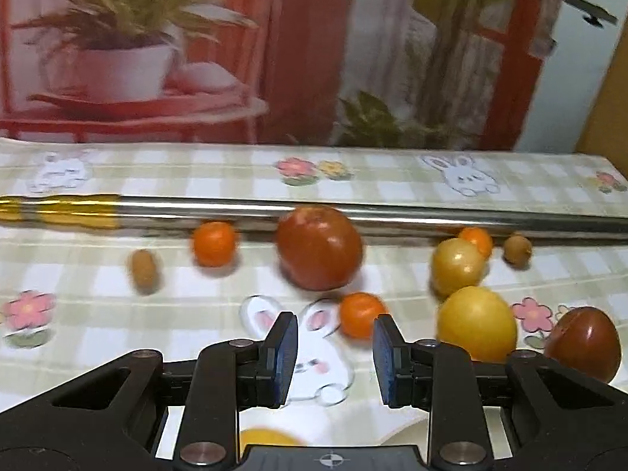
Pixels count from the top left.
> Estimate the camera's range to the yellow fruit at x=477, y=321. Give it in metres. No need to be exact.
Roughly 0.27 metres from the viewpoint.
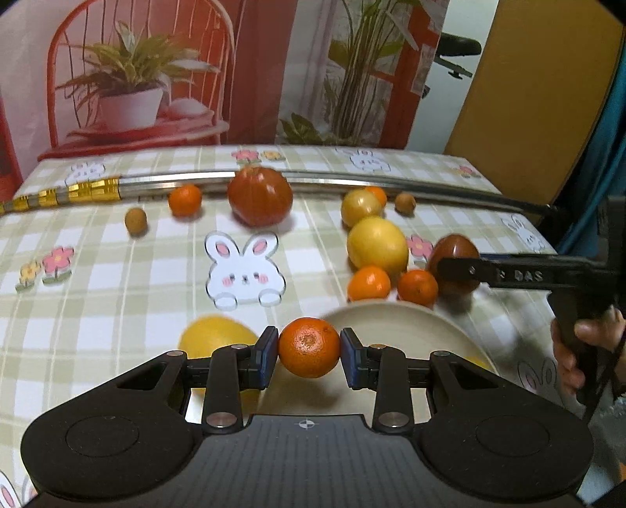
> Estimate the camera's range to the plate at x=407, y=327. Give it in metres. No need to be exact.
Roughly 0.23 metres from the viewpoint.
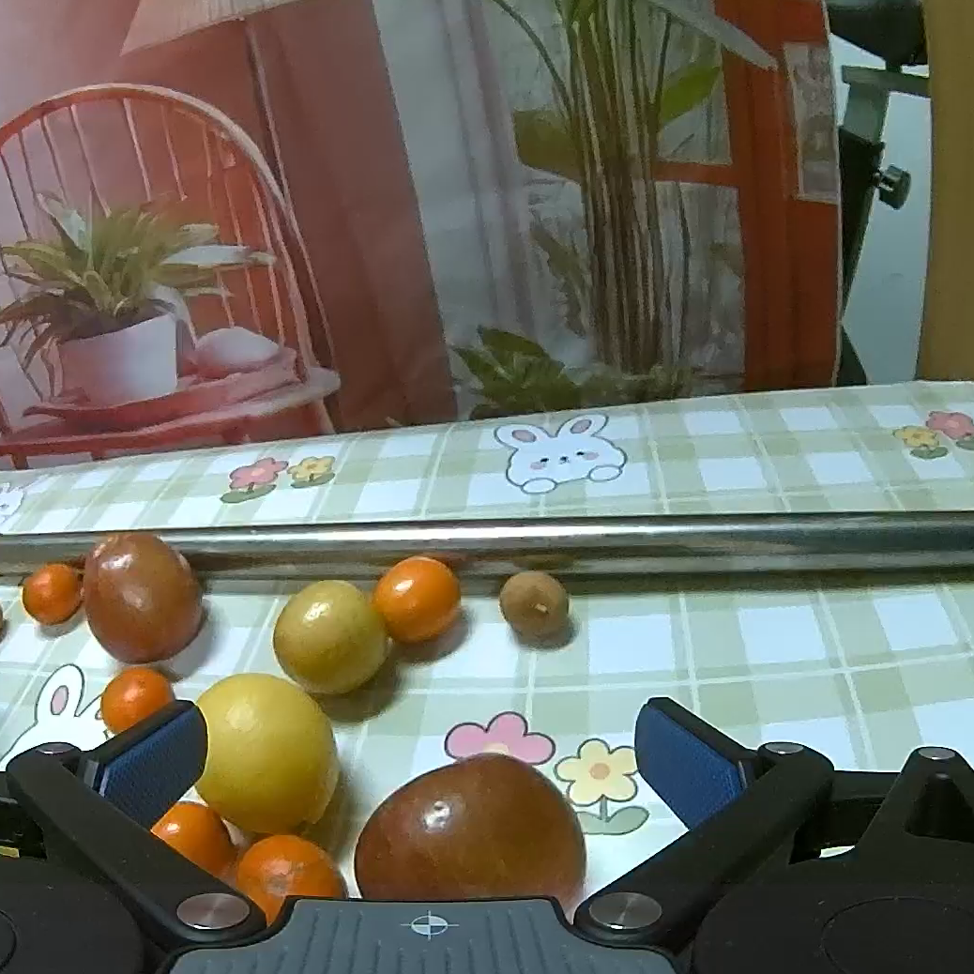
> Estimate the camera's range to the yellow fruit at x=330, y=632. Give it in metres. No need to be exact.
Roughly 0.27 metres from the viewpoint.
